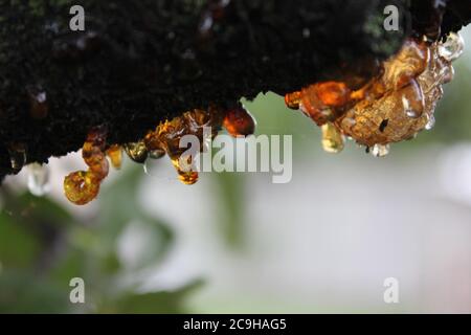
From the viewpoint of this photo, the hanging resin drip at x=385, y=96 is 8.5 inches away.
Measured end to end, the translucent amber droplet at x=94, y=174 is approximately 0.6 inches.
Comparing the clear sap bead at x=38, y=179 with the translucent amber droplet at x=94, y=174, the nearer to the camera is the translucent amber droplet.
